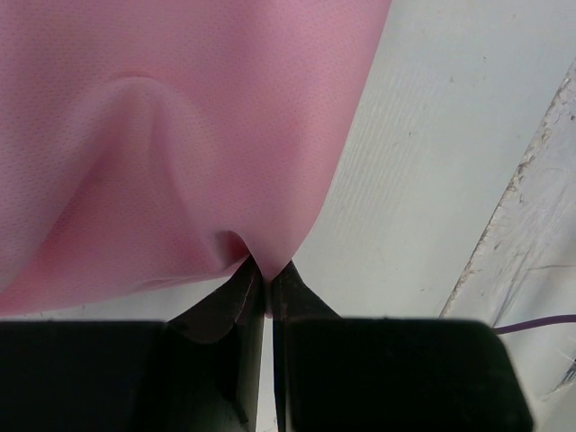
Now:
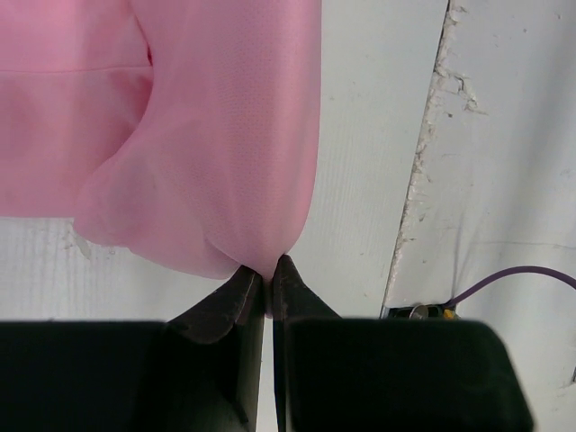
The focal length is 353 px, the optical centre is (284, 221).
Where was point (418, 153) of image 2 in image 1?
[520, 165]
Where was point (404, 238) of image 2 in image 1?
[471, 269]
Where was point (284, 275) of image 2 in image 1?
on the gripper
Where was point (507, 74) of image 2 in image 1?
out of view
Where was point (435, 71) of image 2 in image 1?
out of view
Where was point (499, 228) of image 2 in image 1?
[561, 252]
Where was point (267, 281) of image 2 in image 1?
moved
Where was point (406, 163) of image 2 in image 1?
[504, 179]
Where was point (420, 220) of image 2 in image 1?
[495, 247]
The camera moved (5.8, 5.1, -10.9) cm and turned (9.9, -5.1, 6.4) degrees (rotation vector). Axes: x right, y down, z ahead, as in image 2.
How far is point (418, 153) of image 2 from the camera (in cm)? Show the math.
In image 1: (520, 165)
Lens distortion: small
Without the rotation = (520, 165) rotated by (-9.9, 5.1, -6.4) degrees = (558, 196)
Disparity in x = 558 − 418 = 140 px
Pixels from centre = 558 − 284 = 274 px
Depth = (focal length × move right − pixels from centre × move ahead) ÷ disparity = (353 × 5.8 − 274 × (-10.9)) ÷ 140 = (2047.4 − (-2986.6)) ÷ 140 = 5034 ÷ 140 = 36.0 cm
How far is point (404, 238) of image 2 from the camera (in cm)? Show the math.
In image 1: (471, 269)
Lens distortion: small
Without the rotation = (471, 269) rotated by (-9.9, 5.1, -6.4) degrees = (529, 312)
Disparity in x = 529 − 404 = 125 px
Pixels from centre = 529 − 284 = 245 px
Depth = (focal length × move right − pixels from centre × move ahead) ÷ disparity = (353 × 5.8 − 245 × (-10.9)) ÷ 125 = (2047.4 − (-2670.5)) ÷ 125 = 4717.9 ÷ 125 = 37.7 cm
